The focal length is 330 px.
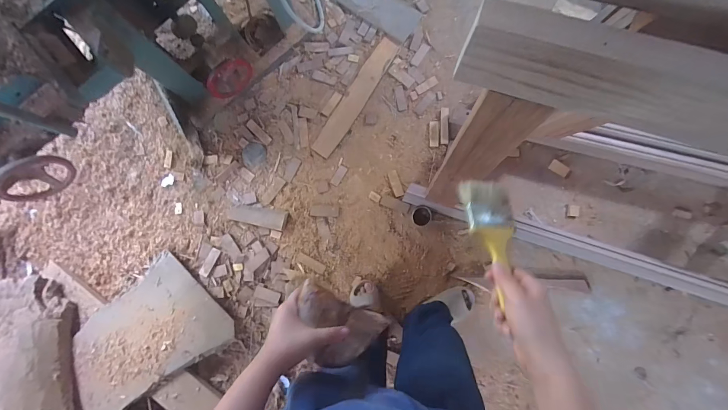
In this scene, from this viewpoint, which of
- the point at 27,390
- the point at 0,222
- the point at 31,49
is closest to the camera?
the point at 31,49

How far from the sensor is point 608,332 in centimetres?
126.5

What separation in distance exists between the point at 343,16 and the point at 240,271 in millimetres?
1200

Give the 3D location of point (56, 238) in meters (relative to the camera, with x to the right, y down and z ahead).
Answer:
(-1.370, 0.149, 1.460)

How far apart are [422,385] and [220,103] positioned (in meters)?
1.311

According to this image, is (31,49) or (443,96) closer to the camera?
(31,49)

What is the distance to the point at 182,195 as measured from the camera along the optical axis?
142.9 cm

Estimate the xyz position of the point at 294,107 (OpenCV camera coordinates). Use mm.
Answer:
(-305, -425, 1430)

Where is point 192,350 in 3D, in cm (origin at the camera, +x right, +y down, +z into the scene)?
(-67.1, 56.6, 128.0)

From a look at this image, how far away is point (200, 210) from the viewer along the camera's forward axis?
4.635 feet

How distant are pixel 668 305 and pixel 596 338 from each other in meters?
0.297

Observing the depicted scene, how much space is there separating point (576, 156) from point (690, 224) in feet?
1.605

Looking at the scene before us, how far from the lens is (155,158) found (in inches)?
57.70

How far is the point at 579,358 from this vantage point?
125.0cm

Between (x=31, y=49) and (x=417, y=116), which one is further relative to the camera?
(x=417, y=116)

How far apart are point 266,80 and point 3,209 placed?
1331 millimetres

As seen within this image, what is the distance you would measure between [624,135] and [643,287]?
1.945ft

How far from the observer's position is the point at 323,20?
4.759 feet

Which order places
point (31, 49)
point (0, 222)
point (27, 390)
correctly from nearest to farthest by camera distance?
point (31, 49) → point (27, 390) → point (0, 222)

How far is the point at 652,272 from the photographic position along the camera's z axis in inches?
47.13

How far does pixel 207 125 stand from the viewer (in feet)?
4.629

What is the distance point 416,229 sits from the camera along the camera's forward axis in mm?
1325

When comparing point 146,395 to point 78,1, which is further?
point 146,395
